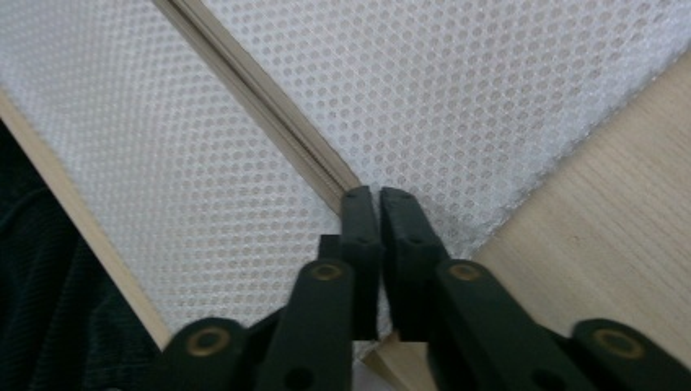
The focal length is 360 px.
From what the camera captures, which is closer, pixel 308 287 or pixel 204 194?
pixel 308 287

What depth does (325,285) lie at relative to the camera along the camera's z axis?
0.211 ft

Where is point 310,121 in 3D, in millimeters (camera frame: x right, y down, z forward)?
(-10, -22, 103)

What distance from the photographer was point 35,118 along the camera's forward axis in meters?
0.14

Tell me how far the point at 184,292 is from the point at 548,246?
0.362 feet

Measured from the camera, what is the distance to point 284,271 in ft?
0.33

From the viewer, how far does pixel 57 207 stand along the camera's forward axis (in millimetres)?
187

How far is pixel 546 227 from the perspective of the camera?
104 millimetres

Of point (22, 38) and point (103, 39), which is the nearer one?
point (103, 39)

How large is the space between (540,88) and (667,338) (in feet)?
0.25

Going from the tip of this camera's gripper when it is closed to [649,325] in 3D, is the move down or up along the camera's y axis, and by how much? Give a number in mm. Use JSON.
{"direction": "down", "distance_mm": 29}

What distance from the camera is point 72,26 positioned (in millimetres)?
134

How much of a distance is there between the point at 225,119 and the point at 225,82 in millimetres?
12

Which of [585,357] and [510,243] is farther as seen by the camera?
[510,243]

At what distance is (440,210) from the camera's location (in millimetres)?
95

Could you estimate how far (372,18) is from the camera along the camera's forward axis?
0.329ft

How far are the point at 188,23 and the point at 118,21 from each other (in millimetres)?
30

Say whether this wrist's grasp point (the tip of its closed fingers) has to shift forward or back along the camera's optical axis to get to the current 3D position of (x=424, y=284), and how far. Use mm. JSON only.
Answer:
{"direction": "back", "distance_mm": 40}

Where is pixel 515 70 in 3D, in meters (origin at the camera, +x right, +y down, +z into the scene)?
(0.044, -0.032, 0.091)

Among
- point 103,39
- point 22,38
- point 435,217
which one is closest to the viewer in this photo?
point 435,217

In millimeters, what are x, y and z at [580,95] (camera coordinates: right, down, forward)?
(59, -25, 87)

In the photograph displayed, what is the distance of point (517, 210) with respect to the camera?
98mm

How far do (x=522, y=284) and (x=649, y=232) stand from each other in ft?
0.12

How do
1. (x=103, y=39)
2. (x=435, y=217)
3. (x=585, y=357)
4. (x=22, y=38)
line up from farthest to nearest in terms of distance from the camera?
(x=22, y=38) → (x=103, y=39) → (x=435, y=217) → (x=585, y=357)

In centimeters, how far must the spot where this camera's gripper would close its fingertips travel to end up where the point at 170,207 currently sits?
6.5

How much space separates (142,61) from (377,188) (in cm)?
9.3

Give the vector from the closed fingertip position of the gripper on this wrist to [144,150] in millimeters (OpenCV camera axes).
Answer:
(-77, -22, 7)
